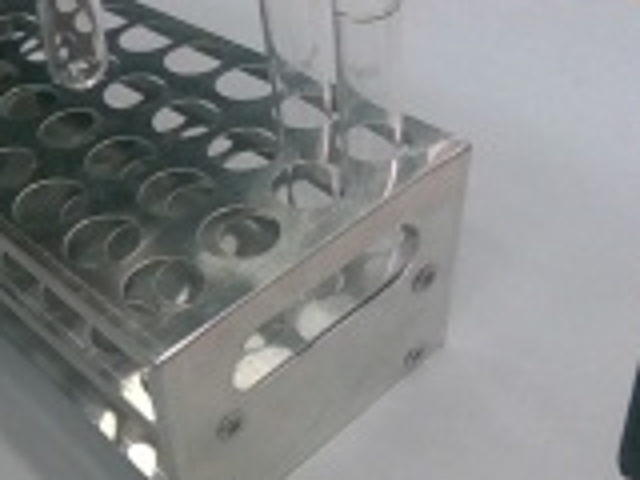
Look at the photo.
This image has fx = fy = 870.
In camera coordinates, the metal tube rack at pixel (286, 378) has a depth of 21.5cm.
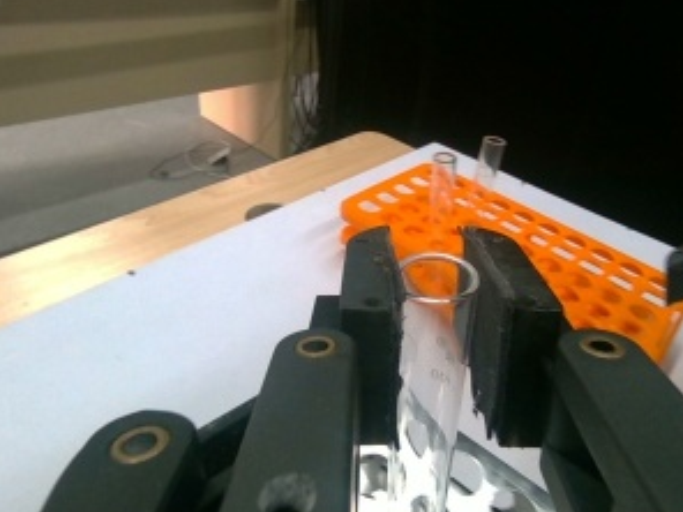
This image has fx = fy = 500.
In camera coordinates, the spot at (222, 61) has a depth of 163.9cm.
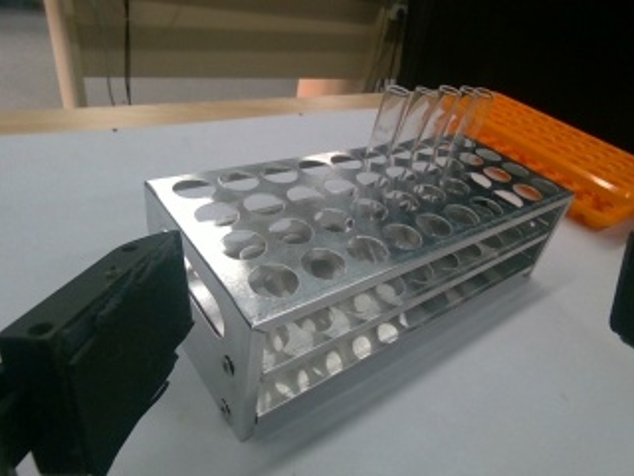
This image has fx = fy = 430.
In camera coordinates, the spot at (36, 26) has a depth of 282.8cm.
